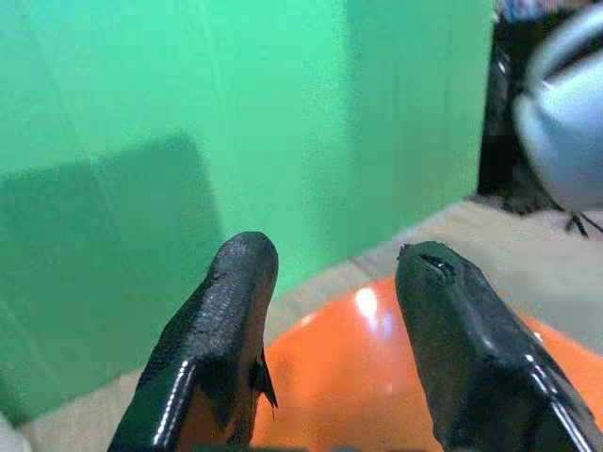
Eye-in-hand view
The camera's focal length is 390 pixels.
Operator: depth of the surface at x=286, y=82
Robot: ~324 millimetres
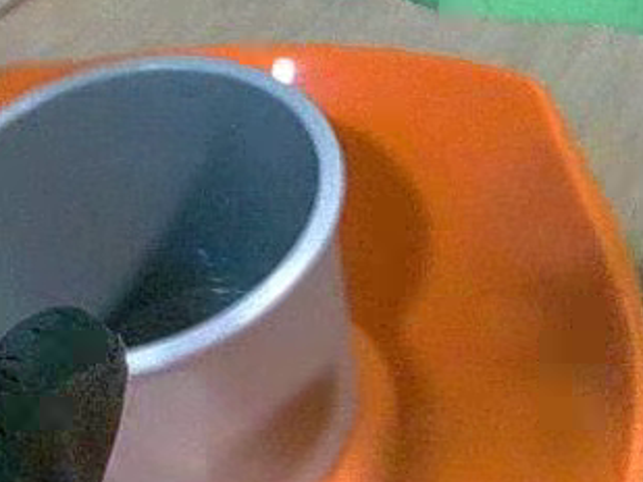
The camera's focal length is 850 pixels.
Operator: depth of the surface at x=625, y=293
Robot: ~178 millimetres
